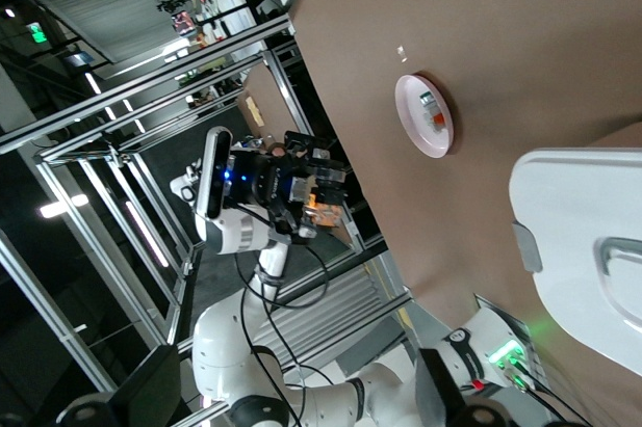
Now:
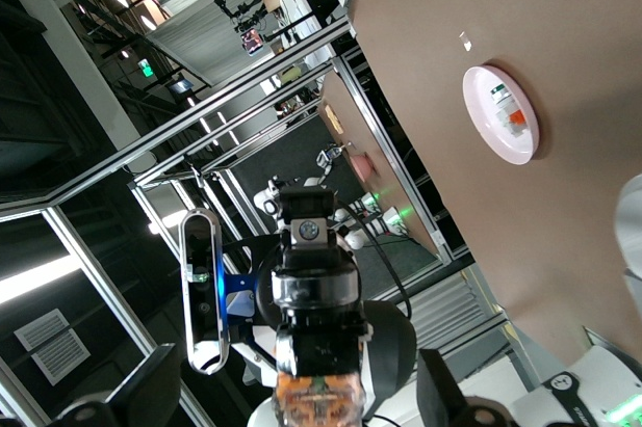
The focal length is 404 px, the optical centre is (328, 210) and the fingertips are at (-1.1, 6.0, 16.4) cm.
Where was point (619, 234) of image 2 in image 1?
[511, 198]
